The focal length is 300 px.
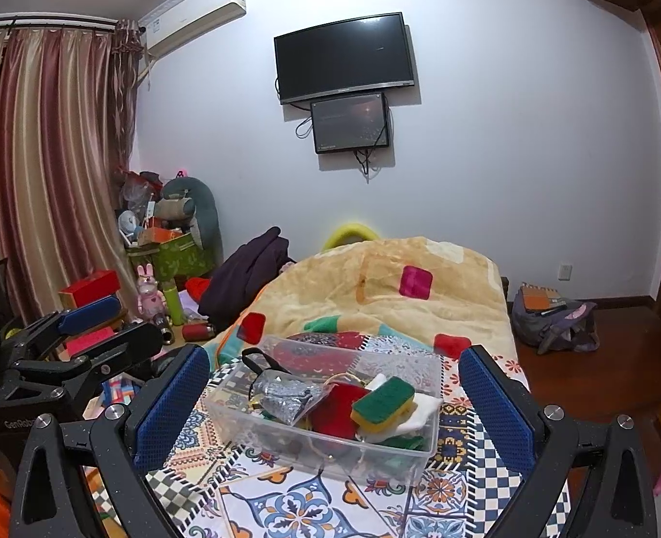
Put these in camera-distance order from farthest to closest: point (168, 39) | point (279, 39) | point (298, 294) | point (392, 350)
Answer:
point (168, 39), point (279, 39), point (298, 294), point (392, 350)

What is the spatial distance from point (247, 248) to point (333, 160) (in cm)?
75.0

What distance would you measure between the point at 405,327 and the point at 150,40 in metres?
2.496

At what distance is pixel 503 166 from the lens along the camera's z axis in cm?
129.5

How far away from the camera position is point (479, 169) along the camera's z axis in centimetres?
134.5

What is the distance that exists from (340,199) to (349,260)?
839mm

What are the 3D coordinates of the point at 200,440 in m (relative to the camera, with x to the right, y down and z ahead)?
(-0.173, 0.228, 0.324)

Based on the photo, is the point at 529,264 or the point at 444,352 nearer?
the point at 444,352

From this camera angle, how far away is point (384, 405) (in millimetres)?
275

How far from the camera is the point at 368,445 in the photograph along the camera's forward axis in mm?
245

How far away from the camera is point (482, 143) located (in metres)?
1.290

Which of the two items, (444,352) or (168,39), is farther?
(168,39)

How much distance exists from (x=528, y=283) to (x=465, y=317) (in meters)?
1.125

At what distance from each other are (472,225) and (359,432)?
1.439 m

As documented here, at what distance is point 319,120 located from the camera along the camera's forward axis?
1.423 meters

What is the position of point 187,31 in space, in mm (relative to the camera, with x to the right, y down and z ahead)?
(-986, -1631, 1395)

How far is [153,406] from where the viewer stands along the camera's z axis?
0.073 meters

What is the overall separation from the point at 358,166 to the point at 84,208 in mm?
1720

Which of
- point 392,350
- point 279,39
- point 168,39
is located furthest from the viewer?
point 168,39

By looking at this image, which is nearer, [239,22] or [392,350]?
[392,350]

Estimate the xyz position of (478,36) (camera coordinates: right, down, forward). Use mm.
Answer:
(774, -1209, 1063)

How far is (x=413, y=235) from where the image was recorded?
62.37 inches

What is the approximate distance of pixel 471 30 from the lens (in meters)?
1.062
